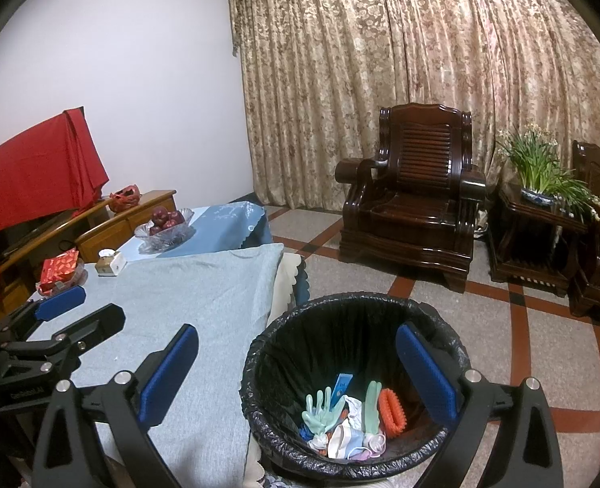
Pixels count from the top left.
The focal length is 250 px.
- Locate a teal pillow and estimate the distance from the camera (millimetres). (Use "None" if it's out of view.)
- None
- How far into the scene is the grey-blue cloth at (201, 294), counting from the camera? (Use "None" if it's out of view.)
- 558 millimetres.
- Locate a black liner with one point. (Use "None" if it's out of view.)
- (353, 306)
- which is nearer, the spot at (220, 362) or the spot at (204, 155)
- The spot at (220, 362).
- I'm checking: the blue strip at (342, 384) further than 200 millimetres from the camera? Reply YES or NO. (Use "None" if it's out of view.)
- YES.
